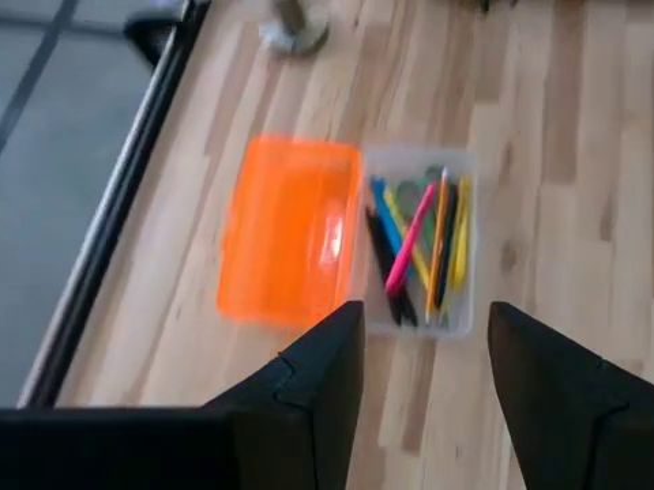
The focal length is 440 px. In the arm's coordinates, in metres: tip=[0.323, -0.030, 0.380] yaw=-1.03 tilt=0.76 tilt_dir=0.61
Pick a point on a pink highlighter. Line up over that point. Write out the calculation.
Pink highlighter: pixel (399, 266)
Spot straight below the gripper: (428, 413)
Error right in the image ≈ -0.027 m
Error up in the image ≈ 0.156 m
Image right, in the arm's axes = (cos(yaw), sin(yaw)) = (cos(-1.03), sin(-1.03)) = (0.515, -0.857)
Image up, in the arm's axes = (-sin(yaw), cos(yaw)) = (0.857, 0.515)
Move = error right * image right + error up * image up = -0.027 * (0.515, -0.857) + 0.156 * (0.857, 0.515) = (0.120, 0.103) m
New position = tip + move = (0.323, -0.030) + (0.120, 0.103) = (0.443, 0.073) m
Length of the move = sqrt(0.120^2 + 0.103^2) = 0.158 m
Already lined up (within 0.02 m)? 0.158 >= 0.02, so no
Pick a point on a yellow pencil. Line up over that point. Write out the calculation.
Yellow pencil: pixel (442, 189)
Spot straight below the gripper: (428, 413)
Error right in the image ≈ 0.025 m
Error up in the image ≈ 0.251 m
Image right, in the arm's axes = (cos(yaw), sin(yaw)) = (cos(-1.03), sin(-1.03)) = (0.515, -0.857)
Image up, in the arm's axes = (-sin(yaw), cos(yaw)) = (0.857, 0.515)
Move = error right * image right + error up * image up = 0.025 * (0.515, -0.857) + 0.251 * (0.857, 0.515) = (0.228, 0.108) m
New position = tip + move = (0.323, -0.030) + (0.228, 0.108) = (0.551, 0.078) m
Length of the move = sqrt(0.228^2 + 0.108^2) = 0.252 m
Already lined up (within 0.02 m)? 0.252 >= 0.02, so no
